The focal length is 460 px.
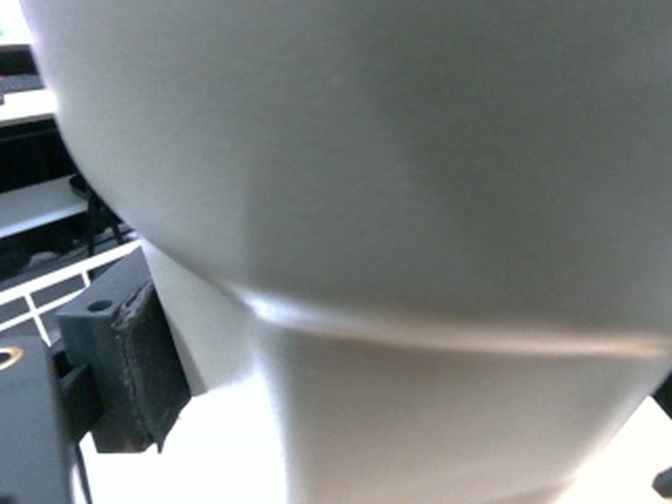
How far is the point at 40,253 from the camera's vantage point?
194.1 cm

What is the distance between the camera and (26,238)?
188.1 cm

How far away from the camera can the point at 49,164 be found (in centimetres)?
182.5

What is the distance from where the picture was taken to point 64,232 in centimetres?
195.5
